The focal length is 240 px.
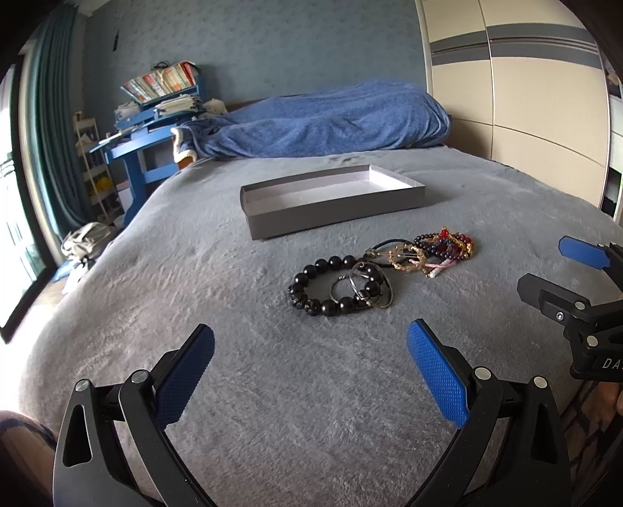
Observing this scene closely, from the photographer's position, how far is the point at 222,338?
181mm

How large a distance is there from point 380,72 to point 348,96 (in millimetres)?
849

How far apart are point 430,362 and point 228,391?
128 millimetres

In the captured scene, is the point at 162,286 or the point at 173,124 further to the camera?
the point at 173,124

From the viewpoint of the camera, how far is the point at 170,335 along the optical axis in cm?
18.4

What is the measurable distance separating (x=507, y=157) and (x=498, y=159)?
0.276 ft

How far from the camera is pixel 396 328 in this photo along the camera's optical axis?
0.173 m

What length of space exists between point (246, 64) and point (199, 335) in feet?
6.625

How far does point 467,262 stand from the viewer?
23.4 cm

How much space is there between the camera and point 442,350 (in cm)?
8.0

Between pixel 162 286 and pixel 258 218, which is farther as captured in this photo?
pixel 258 218

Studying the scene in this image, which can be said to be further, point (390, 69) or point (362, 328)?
point (390, 69)

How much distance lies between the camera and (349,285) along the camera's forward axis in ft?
0.750

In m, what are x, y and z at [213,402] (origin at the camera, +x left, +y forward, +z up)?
(0.066, 0.131, -0.097)

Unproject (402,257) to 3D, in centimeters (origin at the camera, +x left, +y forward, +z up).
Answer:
(-9.9, 24.9, 0.0)

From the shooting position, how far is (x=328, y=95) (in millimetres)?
1153

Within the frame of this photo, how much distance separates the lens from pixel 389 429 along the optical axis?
0.345ft

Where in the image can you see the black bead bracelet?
(331,286)
